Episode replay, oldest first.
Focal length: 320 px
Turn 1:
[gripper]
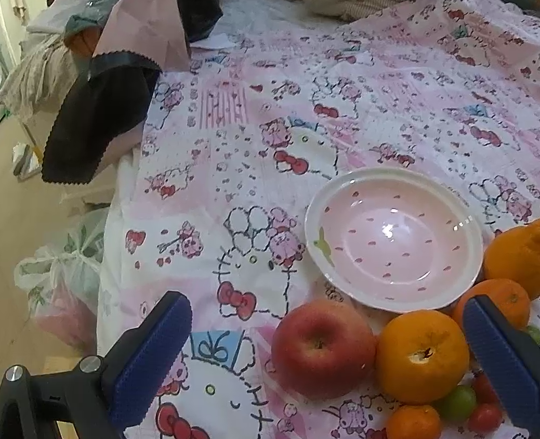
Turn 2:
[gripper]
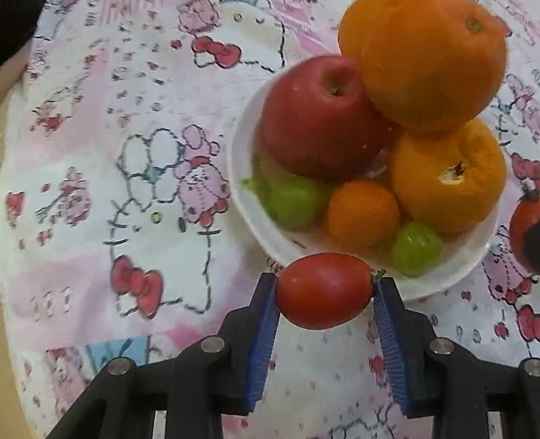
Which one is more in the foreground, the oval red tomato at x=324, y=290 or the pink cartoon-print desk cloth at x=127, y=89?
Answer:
oval red tomato
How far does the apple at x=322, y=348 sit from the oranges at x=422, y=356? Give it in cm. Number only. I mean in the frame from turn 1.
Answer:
7.5
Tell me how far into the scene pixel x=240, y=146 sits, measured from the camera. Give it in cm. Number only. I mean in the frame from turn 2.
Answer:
20.9
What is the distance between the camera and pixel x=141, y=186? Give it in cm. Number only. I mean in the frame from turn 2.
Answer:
21.9
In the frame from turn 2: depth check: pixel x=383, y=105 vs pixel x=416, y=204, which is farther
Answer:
pixel x=416, y=204
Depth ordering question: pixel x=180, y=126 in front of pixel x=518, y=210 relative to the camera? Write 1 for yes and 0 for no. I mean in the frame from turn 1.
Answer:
0
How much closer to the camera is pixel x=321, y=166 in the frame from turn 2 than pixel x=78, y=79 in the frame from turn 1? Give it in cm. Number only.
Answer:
19.5
